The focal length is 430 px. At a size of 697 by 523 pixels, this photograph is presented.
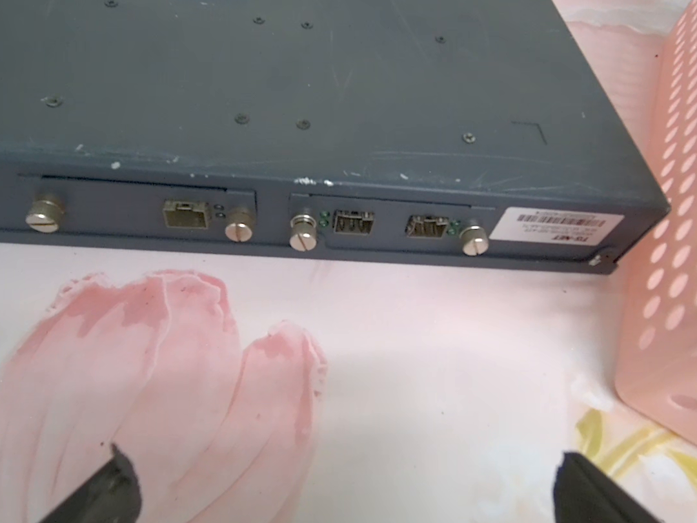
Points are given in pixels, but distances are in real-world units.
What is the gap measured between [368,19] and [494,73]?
7.0 cm

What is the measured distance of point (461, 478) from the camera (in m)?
0.153

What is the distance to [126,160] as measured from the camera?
0.153 m

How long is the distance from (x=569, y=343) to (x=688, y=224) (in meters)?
0.062

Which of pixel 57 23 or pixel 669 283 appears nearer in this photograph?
pixel 669 283

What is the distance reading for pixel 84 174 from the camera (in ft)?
0.502

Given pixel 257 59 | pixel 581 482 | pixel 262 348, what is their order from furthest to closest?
1. pixel 257 59
2. pixel 262 348
3. pixel 581 482

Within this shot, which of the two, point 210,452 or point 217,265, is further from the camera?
point 217,265

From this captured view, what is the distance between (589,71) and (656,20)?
0.705 ft

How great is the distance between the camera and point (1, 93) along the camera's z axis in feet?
0.532

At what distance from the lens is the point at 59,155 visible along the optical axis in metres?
0.150

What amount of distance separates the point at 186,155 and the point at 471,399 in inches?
5.36

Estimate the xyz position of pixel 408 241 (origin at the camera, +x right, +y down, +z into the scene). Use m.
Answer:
(0.025, -0.008, 0.183)

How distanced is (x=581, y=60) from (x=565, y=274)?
4.22 inches

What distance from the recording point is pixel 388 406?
0.164 m

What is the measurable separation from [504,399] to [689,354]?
0.061 m

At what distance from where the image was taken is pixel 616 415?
171 mm

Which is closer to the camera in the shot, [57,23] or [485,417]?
[485,417]

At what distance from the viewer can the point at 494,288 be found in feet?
0.642

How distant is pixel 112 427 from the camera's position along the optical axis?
0.150 metres

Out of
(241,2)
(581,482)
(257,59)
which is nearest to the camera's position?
(581,482)

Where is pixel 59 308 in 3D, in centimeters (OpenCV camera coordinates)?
(-11.2, 1.7, 16.9)

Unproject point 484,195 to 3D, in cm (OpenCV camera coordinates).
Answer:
(5.2, -2.4, 16.5)
